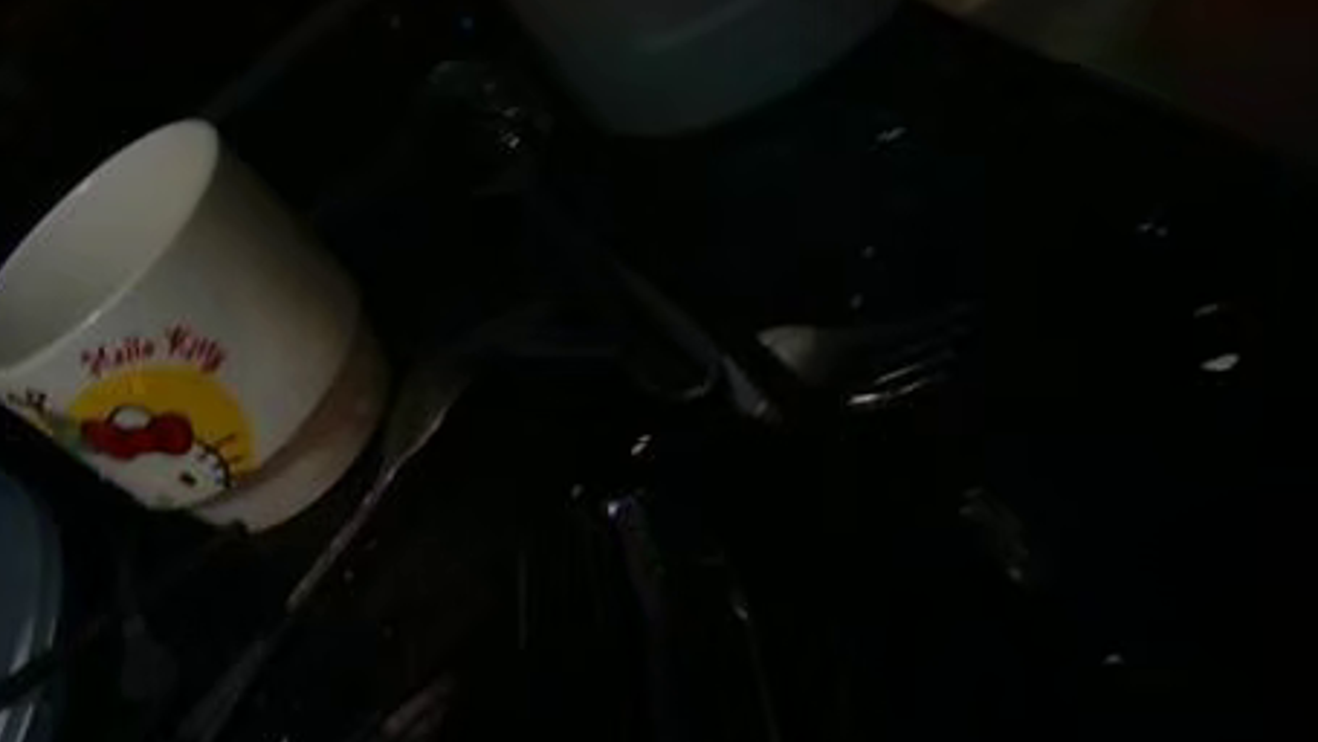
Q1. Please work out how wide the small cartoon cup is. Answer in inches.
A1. 4.4 inches

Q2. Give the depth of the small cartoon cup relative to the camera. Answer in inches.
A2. 10.7 inches

